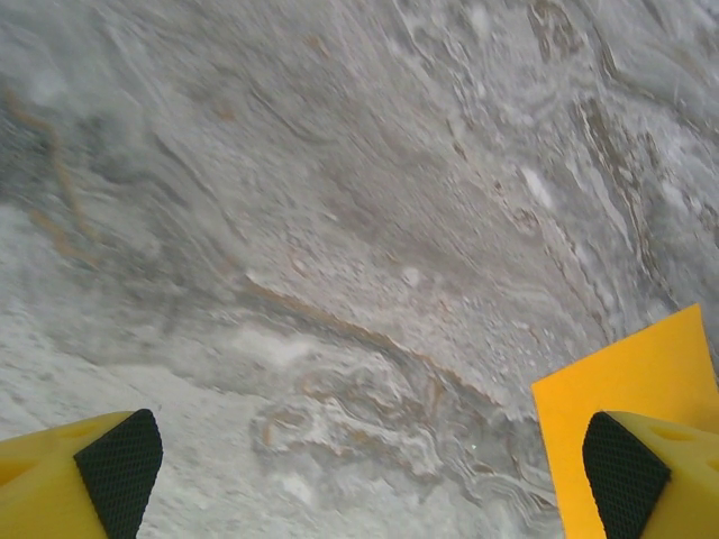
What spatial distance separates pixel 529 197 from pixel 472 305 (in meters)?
0.085

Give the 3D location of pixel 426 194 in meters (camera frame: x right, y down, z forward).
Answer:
(0.034, -0.042, 0.244)

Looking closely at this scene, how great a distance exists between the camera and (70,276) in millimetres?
166

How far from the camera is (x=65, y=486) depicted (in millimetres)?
67

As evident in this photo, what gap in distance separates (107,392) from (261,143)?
12.3 cm

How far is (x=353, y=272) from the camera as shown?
0.219 m

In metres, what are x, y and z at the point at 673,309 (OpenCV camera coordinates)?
(0.240, 0.030, 0.339)

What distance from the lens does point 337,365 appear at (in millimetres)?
211

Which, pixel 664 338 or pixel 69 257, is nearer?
pixel 69 257

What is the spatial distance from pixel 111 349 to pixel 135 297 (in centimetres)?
2.2

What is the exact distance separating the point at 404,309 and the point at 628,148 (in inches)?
9.24

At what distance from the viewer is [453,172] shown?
25.3cm

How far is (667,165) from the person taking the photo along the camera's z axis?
1.161 feet

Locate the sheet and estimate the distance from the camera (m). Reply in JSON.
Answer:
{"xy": [629, 376], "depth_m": 0.308}

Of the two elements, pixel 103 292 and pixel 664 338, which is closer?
pixel 103 292

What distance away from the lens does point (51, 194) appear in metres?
0.166

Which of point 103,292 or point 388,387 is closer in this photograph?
point 103,292

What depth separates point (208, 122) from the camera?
0.638 ft
